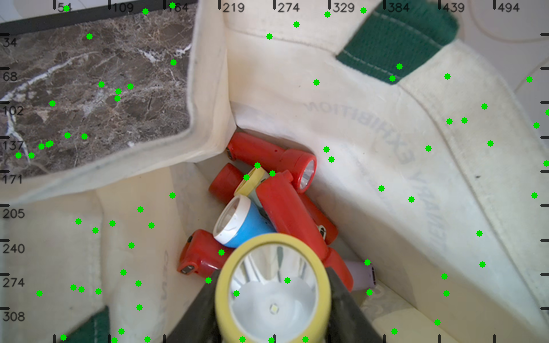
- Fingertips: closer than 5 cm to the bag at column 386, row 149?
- No.
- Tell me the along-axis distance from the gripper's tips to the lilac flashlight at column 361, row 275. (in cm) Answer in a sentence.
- I'd say 11.5 cm.
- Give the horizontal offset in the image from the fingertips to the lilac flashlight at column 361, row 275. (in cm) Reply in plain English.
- For the lilac flashlight at column 361, row 275: 12.1 cm to the right.
